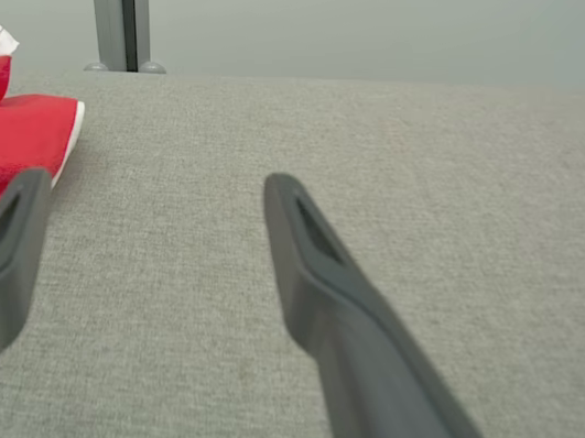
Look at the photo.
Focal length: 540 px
| distance between the surface at 145,402 and the surface at 250,309 | 2.2 in |
| distance between the surface at 380,88 and the surface at 106,292 | 11.1 in |
| distance between the surface at 452,47 and the surface at 575,225 | 18.6 in |
| more distant of the surface at 380,88 / the surface at 106,292 | the surface at 380,88 |
| the surface at 452,47 vs the surface at 459,233 closest | the surface at 459,233 |
| measured depth of the surface at 575,225 | 11.5 in |
| the surface at 250,309 z distance from camera | 8.6 in |
